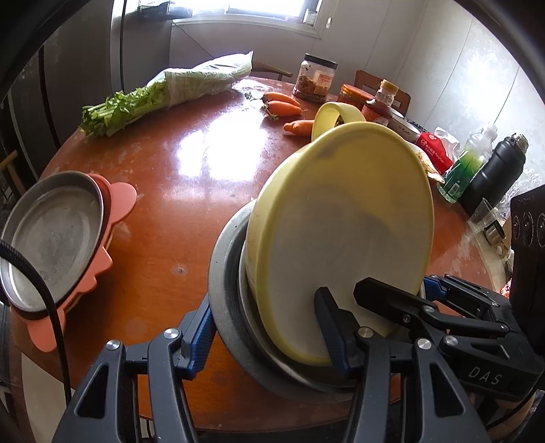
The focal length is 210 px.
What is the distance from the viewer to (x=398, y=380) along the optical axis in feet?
0.44

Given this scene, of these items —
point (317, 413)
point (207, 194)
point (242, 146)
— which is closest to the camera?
point (317, 413)

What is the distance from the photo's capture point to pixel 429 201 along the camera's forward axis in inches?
3.71

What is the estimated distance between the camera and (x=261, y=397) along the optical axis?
0.12 metres

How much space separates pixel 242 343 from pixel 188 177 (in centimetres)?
19.1

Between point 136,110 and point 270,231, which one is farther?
point 136,110

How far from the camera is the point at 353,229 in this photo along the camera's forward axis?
0.12 m

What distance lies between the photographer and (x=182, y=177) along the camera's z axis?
0.21 m

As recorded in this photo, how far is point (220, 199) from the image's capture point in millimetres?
207

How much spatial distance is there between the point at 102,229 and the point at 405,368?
7.96 inches

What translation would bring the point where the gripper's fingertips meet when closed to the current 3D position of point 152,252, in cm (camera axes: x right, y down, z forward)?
(-10.1, -2.2, 2.8)

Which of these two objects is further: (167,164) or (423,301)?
(167,164)

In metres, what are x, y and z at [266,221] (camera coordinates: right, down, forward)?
(-0.001, -0.005, 0.066)

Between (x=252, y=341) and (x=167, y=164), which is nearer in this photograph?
(x=252, y=341)

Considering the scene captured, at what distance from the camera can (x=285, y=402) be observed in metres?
0.12

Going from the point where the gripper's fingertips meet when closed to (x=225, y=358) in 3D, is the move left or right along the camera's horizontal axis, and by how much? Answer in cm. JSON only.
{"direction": "left", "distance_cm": 3.1}

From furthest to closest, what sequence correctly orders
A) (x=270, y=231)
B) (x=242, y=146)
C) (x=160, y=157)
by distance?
(x=242, y=146) → (x=160, y=157) → (x=270, y=231)

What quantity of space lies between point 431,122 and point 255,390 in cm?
138.2

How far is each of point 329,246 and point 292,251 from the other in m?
0.03

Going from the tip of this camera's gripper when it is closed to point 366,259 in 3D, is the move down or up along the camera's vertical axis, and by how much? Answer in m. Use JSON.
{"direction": "up", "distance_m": 0.021}

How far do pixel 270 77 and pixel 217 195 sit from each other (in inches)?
49.49

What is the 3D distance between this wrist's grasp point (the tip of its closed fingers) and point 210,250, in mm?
70

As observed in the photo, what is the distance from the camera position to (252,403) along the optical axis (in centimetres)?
11.1

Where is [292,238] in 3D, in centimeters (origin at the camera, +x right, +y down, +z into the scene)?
(1.1, 0.0, 9.9)

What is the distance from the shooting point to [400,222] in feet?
0.36

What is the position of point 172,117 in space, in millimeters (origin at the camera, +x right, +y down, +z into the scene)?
(-174, -214, 296)

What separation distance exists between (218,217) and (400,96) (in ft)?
4.71
